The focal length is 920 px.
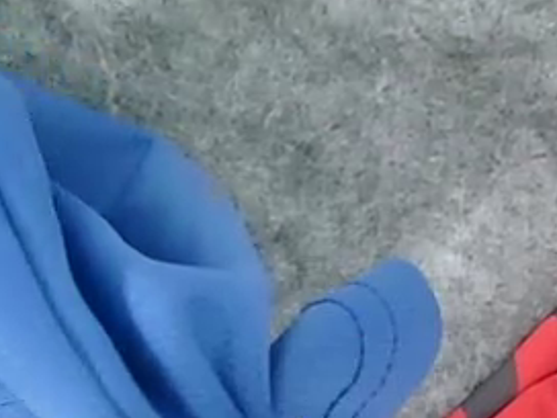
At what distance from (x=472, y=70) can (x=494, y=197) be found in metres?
0.03

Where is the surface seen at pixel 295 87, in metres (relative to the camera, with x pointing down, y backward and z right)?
(-0.031, -0.237, 0.004)

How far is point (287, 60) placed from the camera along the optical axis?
23.6 centimetres

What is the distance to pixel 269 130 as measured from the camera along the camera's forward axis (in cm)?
23.9

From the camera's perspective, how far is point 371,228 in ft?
0.80

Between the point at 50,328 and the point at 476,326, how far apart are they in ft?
0.51

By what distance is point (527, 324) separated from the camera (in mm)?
251

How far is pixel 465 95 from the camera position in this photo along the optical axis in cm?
23.9

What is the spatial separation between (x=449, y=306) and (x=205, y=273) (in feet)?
0.41

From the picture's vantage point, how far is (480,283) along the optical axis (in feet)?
0.81

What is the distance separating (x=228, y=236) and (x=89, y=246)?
32 mm

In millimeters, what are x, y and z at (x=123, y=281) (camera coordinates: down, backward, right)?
(10, -131, -22)

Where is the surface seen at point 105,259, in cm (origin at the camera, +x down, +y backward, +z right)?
(0.7, -13.3, -2.5)

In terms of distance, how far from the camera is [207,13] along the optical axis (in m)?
0.23

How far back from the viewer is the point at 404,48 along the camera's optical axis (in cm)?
23.7

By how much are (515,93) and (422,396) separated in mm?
85

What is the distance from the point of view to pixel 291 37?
0.772 ft
